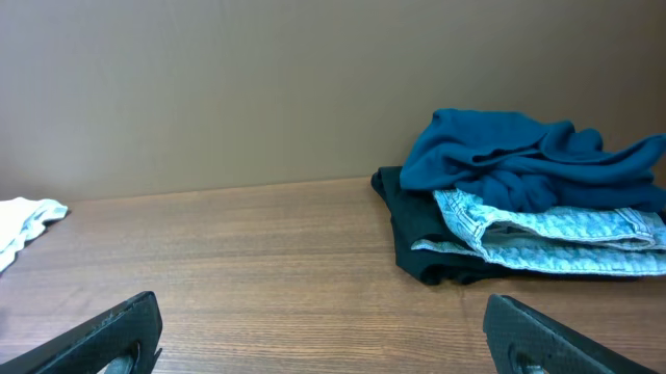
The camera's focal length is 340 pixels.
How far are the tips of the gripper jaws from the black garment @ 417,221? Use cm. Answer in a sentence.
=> The straight-line distance between the gripper tips and the black garment @ 417,221 is 32.6 cm.
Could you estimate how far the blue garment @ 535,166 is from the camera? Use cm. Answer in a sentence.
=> From where the picture was taken, the blue garment @ 535,166 is about 33.4 cm away.
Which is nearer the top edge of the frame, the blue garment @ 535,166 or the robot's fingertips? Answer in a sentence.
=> The blue garment @ 535,166 is closer to the top edge than the robot's fingertips.
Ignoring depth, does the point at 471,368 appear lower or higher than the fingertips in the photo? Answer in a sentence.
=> The point at 471,368 is lower in the photo.
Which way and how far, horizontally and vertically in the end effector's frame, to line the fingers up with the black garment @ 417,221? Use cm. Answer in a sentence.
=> To center the black garment @ 417,221 on the tool axis, the gripper moves 10.3 cm right and 13.5 cm down.
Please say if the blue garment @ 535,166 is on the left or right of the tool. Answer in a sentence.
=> To grasp the blue garment @ 535,166, the jaws have to slide right.
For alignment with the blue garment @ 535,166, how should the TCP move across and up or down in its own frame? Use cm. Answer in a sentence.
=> The in-plane displacement from the gripper axis to the blue garment @ 535,166 amounts to 20.3 cm right and 5.0 cm down.
